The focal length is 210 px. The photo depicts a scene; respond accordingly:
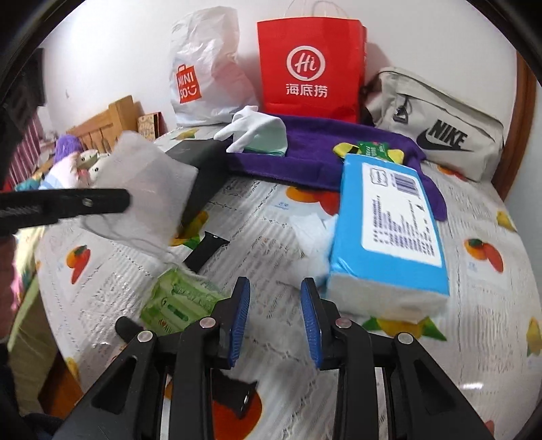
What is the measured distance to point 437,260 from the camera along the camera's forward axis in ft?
0.37

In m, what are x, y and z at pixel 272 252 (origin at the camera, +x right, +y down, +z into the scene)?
(-0.003, 0.021, 0.196)

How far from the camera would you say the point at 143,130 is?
74.3 centimetres

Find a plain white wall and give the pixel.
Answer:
[119, 51]

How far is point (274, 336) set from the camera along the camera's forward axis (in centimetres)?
14.0

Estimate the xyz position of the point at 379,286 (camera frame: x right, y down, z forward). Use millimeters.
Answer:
(62, 34, 110)

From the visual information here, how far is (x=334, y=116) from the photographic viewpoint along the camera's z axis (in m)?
0.40

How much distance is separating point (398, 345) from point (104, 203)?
18.7 centimetres

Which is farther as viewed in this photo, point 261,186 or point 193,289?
point 261,186

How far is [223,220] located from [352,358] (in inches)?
7.91

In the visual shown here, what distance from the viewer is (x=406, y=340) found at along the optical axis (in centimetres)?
6.2

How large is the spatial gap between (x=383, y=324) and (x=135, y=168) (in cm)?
23.9

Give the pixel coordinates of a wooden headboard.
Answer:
(102, 125)

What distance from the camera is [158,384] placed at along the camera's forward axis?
5.1 centimetres

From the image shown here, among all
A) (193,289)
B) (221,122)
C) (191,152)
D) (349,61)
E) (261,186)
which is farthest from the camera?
(221,122)

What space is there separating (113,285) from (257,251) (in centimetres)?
16.2

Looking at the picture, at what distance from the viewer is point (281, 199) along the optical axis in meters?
0.25

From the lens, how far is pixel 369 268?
11.3 centimetres

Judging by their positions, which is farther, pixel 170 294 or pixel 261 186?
pixel 261 186
